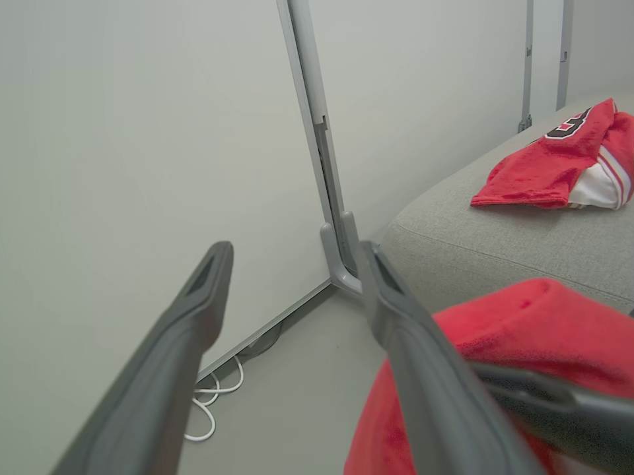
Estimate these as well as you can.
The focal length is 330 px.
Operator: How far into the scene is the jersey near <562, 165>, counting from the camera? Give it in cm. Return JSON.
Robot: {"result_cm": 43.3}
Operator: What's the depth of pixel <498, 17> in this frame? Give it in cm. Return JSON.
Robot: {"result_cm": 109.8}
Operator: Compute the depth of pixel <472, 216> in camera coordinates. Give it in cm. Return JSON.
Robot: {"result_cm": 50.6}
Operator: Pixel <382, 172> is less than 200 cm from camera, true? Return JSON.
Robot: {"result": true}
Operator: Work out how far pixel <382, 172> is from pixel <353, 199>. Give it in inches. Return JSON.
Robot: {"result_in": 5.1}
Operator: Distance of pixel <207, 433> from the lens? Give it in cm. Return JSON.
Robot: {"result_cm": 66.7}
